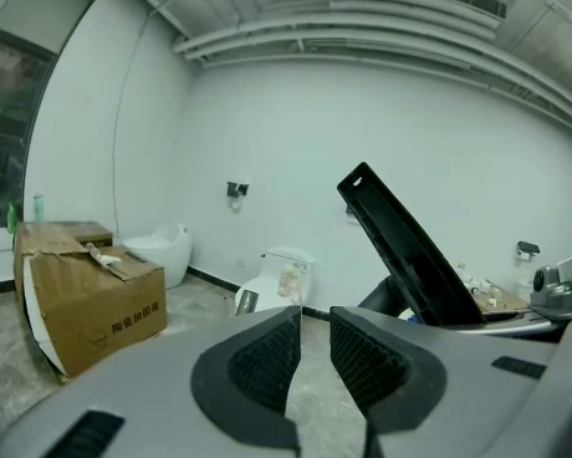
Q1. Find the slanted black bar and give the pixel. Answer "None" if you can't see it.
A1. [410, 253]

